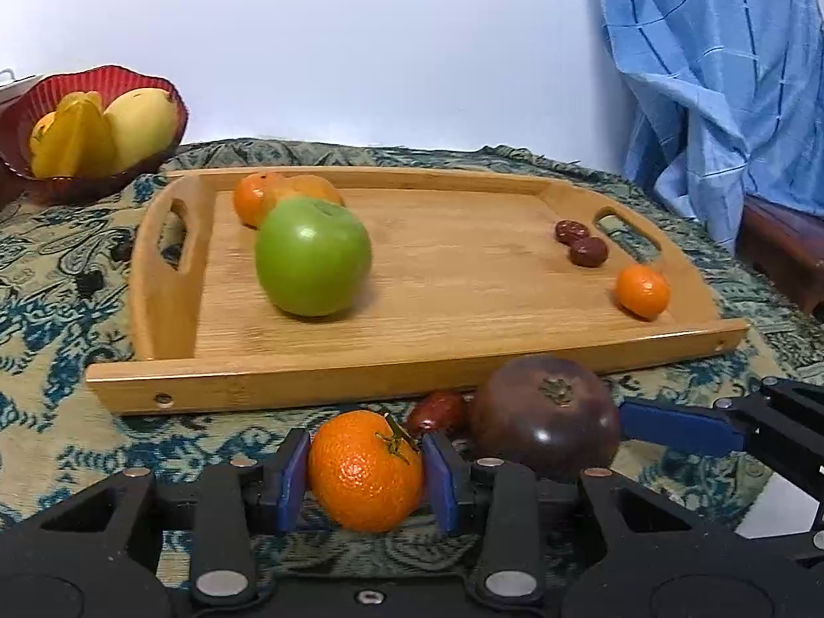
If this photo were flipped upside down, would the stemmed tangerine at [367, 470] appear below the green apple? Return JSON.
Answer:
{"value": "no"}
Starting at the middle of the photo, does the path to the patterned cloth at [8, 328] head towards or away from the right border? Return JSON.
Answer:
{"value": "away from"}
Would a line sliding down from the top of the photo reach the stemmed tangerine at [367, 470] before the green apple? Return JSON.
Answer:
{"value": "no"}
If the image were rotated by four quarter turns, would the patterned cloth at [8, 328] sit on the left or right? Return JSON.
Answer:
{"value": "left"}
